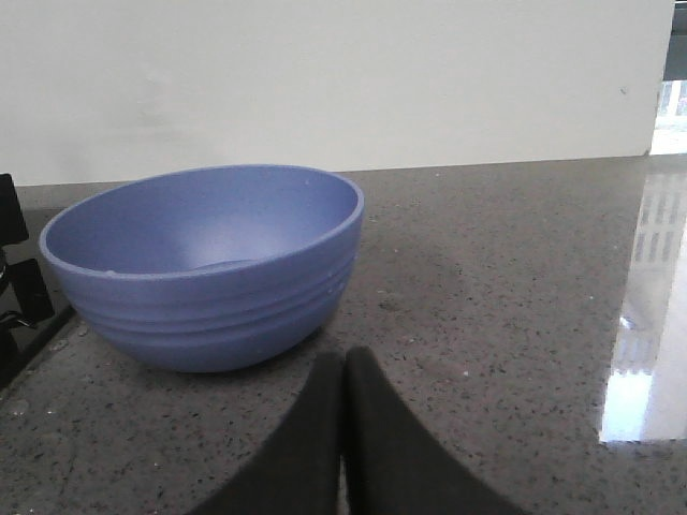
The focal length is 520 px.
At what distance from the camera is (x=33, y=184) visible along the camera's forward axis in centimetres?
57.5

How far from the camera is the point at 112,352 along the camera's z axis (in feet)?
0.909

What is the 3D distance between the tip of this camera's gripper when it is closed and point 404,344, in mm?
152

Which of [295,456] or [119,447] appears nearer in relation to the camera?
[295,456]

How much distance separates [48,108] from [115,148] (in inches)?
2.86

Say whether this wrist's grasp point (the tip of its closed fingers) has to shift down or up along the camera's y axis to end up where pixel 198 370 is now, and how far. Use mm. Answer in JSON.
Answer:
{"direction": "down", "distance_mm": 22}

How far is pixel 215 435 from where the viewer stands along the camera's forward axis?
0.217 m

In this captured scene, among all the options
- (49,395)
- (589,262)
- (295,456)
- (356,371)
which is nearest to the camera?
(295,456)

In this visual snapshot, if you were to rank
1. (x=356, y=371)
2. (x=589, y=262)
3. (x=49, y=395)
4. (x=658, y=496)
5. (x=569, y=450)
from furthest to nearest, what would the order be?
(x=589, y=262) → (x=49, y=395) → (x=569, y=450) → (x=658, y=496) → (x=356, y=371)

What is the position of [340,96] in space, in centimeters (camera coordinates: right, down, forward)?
(-0.7, -15.7, 54.9)

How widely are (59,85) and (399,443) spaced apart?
579 mm

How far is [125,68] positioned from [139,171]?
106 mm

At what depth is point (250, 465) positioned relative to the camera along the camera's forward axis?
72 millimetres

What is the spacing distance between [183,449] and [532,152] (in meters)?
0.493

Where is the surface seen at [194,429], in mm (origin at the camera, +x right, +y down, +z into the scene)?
(-64, 76, 221)

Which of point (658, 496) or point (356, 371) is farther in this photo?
point (658, 496)

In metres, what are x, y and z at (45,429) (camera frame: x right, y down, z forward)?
(-0.129, 0.078, 0.226)

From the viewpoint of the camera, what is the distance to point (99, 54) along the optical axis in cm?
52.4

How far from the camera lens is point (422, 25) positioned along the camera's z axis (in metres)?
0.526

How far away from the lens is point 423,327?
0.915ft

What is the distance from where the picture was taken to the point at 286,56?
532 millimetres

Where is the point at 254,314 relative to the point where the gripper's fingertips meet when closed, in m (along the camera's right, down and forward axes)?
(-0.037, -0.005, 0.087)

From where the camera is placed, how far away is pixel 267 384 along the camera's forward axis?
0.800 ft

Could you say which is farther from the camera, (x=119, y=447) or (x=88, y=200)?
(x=88, y=200)

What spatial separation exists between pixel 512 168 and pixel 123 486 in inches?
17.88

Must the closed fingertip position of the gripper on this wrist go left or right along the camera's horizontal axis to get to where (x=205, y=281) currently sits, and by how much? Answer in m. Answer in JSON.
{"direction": "left", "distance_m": 0.052}

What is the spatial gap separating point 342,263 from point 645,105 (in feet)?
1.590
